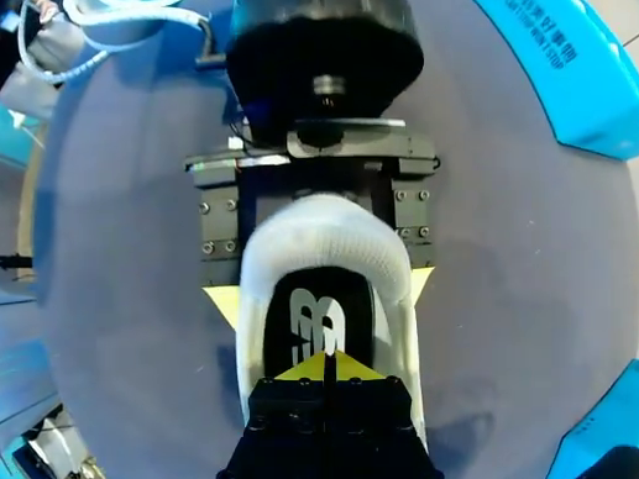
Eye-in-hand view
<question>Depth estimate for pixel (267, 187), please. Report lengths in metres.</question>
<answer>0.178 metres</answer>
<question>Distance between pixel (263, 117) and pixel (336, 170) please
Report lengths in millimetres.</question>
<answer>82 millimetres</answer>
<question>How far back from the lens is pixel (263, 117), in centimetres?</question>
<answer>10.7 centimetres</answer>
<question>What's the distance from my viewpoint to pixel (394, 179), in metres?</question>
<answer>0.133 metres</answer>
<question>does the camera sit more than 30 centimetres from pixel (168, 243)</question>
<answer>No</answer>
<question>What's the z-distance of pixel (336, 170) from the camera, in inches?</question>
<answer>7.1 inches</answer>
